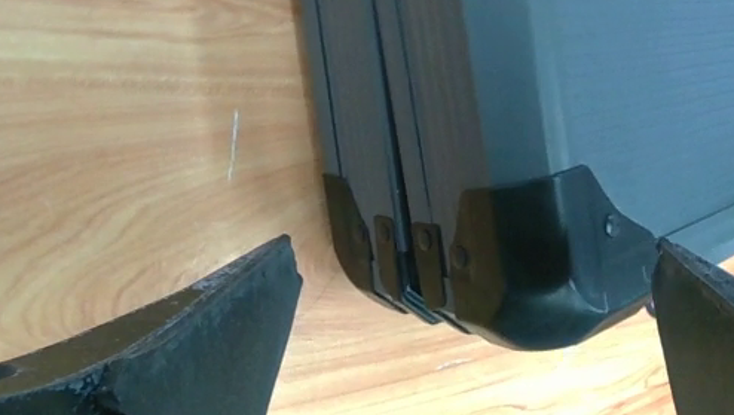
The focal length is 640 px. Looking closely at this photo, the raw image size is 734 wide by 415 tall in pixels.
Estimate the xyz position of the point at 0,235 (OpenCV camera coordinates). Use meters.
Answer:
(-0.096, 0.007, 0.190)

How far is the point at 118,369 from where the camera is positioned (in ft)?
0.270

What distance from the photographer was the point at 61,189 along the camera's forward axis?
19.6 cm

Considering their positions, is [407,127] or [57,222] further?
[57,222]

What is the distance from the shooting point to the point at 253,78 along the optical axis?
220 mm

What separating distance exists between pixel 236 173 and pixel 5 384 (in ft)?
0.486

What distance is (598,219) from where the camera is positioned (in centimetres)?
15.6

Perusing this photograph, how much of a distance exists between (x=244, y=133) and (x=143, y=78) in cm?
3.4

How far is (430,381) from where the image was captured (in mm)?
270

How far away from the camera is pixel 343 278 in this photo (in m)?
0.245

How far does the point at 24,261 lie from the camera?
194 mm

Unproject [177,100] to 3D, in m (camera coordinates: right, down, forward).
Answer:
(-0.057, -0.033, 0.209)

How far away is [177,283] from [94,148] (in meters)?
0.048

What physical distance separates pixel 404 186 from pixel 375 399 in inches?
4.14

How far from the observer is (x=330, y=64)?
0.678 feet

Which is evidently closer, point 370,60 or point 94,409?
point 94,409

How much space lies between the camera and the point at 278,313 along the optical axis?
0.140 meters

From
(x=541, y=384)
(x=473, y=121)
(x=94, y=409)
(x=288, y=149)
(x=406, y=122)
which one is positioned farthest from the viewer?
(x=541, y=384)

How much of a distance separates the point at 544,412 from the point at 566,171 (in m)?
0.197

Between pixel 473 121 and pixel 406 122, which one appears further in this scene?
pixel 406 122

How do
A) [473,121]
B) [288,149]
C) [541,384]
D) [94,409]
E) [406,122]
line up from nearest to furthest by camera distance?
[94,409] → [473,121] → [406,122] → [288,149] → [541,384]

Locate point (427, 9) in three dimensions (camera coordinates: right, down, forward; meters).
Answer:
(0.015, -0.049, 0.157)

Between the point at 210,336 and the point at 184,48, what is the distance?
0.128 meters
